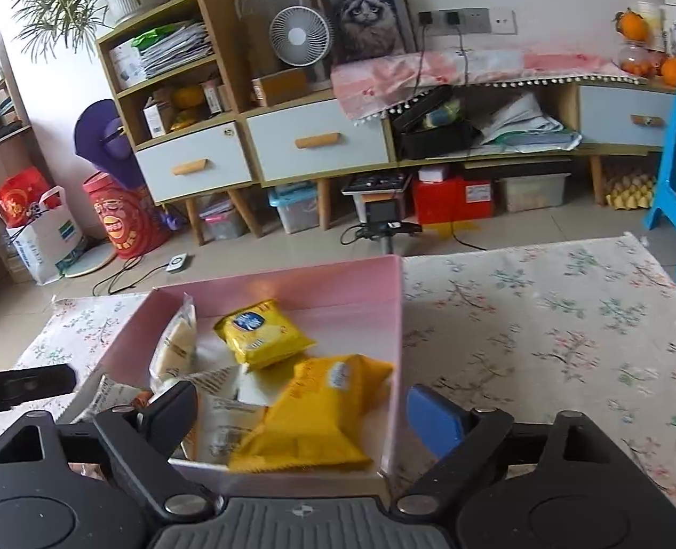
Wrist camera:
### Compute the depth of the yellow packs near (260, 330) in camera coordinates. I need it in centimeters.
31

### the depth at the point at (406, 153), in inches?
41

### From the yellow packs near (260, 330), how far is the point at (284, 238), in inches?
38

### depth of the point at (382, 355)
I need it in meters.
0.30

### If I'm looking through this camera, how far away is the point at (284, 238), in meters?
1.26

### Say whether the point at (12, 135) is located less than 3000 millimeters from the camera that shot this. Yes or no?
yes

